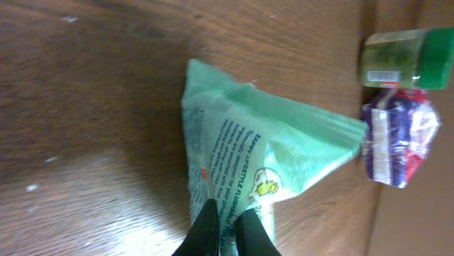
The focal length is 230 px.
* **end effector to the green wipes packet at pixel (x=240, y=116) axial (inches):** 0.5
